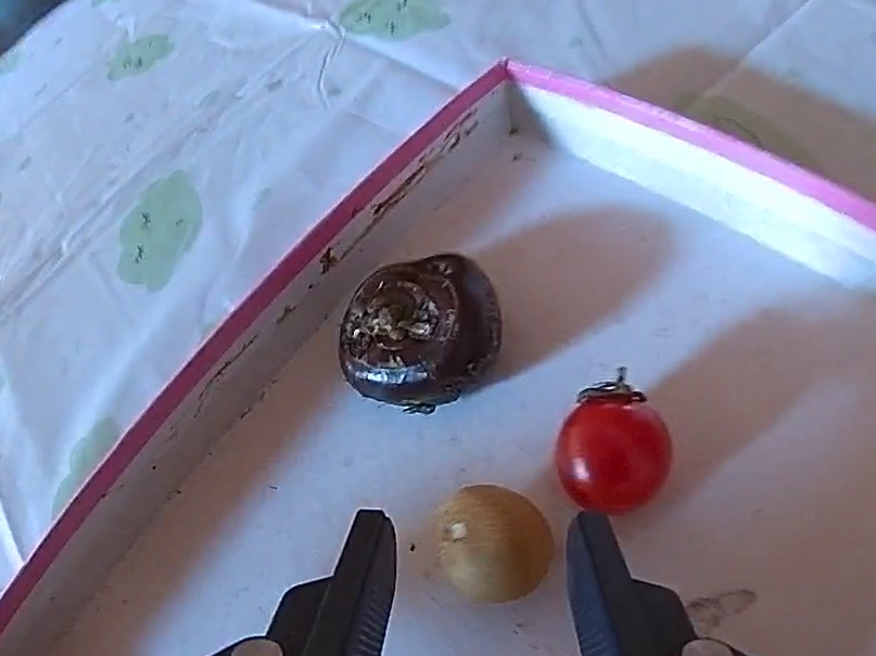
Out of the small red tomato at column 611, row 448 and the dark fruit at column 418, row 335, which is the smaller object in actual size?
the small red tomato
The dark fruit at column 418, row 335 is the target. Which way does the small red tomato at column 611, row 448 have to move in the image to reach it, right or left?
left
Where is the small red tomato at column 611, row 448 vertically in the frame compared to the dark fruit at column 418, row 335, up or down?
down
